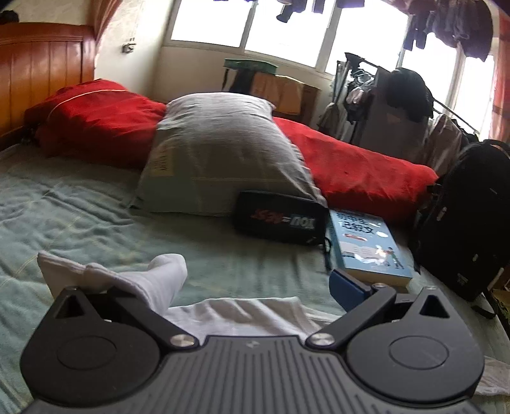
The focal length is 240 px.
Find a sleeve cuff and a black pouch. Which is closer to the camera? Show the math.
Sleeve cuff: pixel (153, 277), depth ≈ 10.9 cm
Black pouch: pixel (280, 219), depth ≈ 49.5 cm
Comparison: 10.9 < 49.5
Closer to the camera: sleeve cuff
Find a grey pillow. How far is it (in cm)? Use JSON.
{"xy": [223, 153], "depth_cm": 52.2}
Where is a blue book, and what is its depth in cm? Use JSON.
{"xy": [366, 245], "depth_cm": 52.0}
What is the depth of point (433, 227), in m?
0.53
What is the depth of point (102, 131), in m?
0.56
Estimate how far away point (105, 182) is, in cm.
52.1
